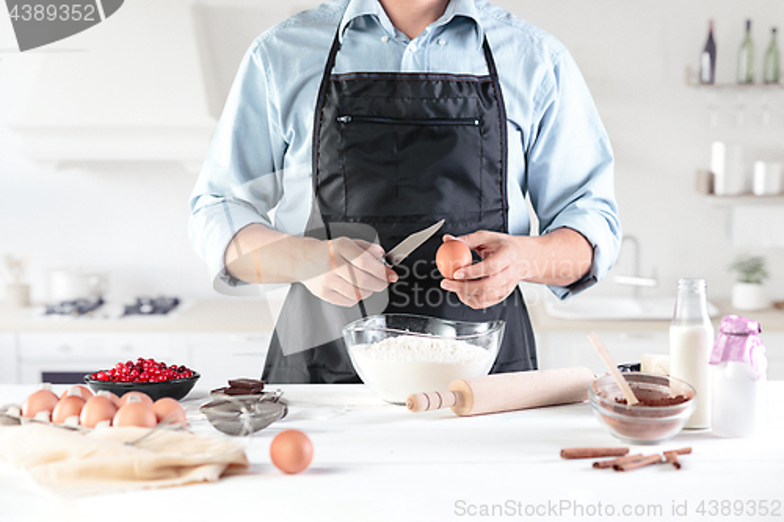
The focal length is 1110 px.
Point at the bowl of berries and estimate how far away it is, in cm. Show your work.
Location: (145, 378)
Opposite edges: (85, 378), (198, 378)
Size in the image = 198 - 85 = 113 px
Real size ≈ 16.2 cm
Distance from the camera = focal length * real size / size in the image = 1110 * 16.2 / 113 = 159.1 cm
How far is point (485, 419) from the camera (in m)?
1.530
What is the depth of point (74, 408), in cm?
143.0
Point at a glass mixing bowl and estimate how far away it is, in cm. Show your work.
Location: (419, 351)
Opposite edges: (348, 355), (499, 347)
Size in the image = sqrt((499 - 348)^2 + (355 - 347)^2) = 151 px
Real size ≈ 21.8 cm
Distance from the camera = focal length * real size / size in the image = 1110 * 21.8 / 151 = 160.3 cm
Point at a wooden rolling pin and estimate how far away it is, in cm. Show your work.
Location: (508, 392)
Opposite edges: (406, 403), (595, 377)
Size in the image = sqrt((595 - 406)^2 + (403 - 377)^2) = 191 px
Real size ≈ 26.6 cm
Distance from the camera = focal length * real size / size in the image = 1110 * 26.6 / 191 = 154.6 cm
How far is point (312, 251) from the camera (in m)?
1.721
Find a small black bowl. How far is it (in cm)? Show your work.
Location: (146, 387)
Opposite edges: (85, 383), (195, 384)
Size in the image = sqrt((195 - 85)^2 + (384 - 383)^2) = 110 px
Real size ≈ 15.7 cm
Distance from the camera = focal length * real size / size in the image = 1110 * 15.7 / 110 = 158.4 cm
